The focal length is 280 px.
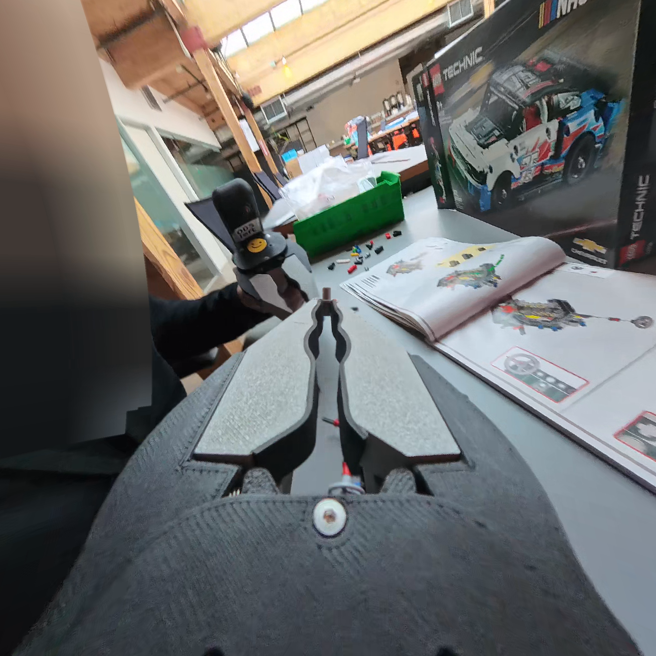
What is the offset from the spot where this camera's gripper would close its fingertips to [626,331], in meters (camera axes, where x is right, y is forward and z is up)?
(0.244, 0.072, -0.017)

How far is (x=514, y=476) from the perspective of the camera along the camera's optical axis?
0.060 metres

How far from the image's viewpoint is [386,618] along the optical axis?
0.039 m

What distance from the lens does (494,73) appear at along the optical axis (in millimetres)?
341

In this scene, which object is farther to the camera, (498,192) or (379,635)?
(498,192)

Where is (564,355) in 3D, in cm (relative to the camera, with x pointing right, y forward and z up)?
(19.7, 23.0, -2.3)

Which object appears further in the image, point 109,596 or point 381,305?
point 381,305

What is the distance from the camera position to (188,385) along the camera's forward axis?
137.7 cm

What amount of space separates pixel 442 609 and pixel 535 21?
0.440 metres

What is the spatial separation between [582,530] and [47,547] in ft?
1.210

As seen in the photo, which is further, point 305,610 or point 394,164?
point 394,164

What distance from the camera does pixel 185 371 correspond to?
51.8 cm

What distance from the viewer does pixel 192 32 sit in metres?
3.819

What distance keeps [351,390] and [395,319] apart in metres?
0.294

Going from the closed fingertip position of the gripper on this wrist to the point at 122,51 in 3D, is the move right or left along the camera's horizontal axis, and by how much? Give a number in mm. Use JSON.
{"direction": "left", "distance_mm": 2889}

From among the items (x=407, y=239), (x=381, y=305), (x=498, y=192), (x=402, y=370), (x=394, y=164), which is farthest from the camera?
(x=394, y=164)

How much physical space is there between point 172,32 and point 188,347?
221.22 inches

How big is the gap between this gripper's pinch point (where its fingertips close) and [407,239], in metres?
0.499

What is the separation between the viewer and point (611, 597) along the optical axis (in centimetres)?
12.9

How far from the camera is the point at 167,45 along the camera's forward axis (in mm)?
3876

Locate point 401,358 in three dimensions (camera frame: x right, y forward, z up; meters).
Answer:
(0.025, 0.094, -0.011)

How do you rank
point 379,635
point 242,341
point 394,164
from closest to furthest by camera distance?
point 379,635 < point 394,164 < point 242,341

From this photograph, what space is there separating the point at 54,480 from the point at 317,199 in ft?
2.414

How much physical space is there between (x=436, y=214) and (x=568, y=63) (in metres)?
0.389

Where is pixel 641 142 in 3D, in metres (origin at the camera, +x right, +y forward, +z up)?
(0.256, 0.225, 0.151)

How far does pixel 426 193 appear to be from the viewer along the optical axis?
81.4 centimetres

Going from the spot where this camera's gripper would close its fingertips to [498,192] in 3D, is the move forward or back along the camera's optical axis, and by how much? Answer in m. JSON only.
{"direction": "forward", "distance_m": 0.279}
